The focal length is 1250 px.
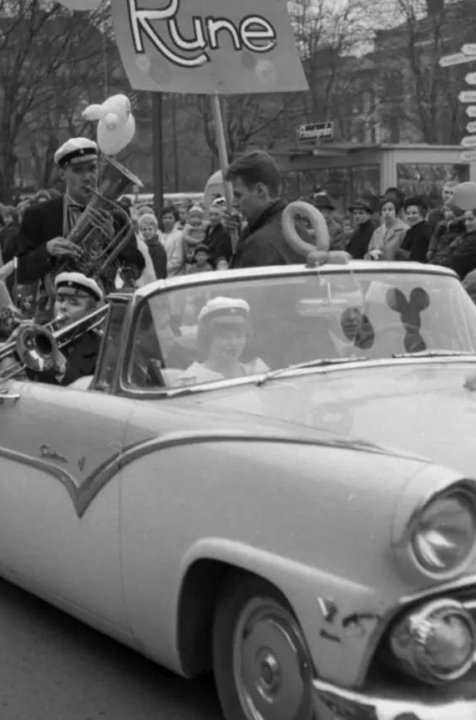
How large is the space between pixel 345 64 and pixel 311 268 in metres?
23.3

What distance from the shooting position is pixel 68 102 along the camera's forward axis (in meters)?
24.9

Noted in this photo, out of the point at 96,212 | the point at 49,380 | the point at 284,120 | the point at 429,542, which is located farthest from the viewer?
the point at 284,120

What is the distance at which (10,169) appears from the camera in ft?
90.2

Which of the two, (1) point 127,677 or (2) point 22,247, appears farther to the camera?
(2) point 22,247

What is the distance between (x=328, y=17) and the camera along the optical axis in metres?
19.7

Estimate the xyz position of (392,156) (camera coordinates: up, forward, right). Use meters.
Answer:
(3.68, 22.49, 2.81)

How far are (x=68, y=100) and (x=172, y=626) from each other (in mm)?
22500

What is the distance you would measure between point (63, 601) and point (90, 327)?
1.05 meters

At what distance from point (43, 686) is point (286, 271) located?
5.16 ft

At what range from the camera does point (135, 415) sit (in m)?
3.74

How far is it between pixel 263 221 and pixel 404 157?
18.0 meters

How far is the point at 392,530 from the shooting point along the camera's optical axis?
270 centimetres

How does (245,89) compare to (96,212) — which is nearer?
(96,212)

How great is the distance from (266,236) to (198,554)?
6.50 ft

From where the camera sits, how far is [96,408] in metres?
3.96

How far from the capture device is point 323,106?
94.1ft

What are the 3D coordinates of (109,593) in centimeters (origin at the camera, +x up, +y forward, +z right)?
(-70, 377, -39)

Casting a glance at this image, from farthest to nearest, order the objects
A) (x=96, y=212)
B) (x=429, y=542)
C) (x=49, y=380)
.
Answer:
(x=96, y=212), (x=49, y=380), (x=429, y=542)

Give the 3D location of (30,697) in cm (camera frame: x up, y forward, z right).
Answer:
(-105, 392, -65)

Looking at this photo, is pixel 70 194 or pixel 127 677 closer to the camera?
pixel 127 677

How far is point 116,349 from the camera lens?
4.08 m

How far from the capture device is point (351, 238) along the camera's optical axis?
40.5 ft
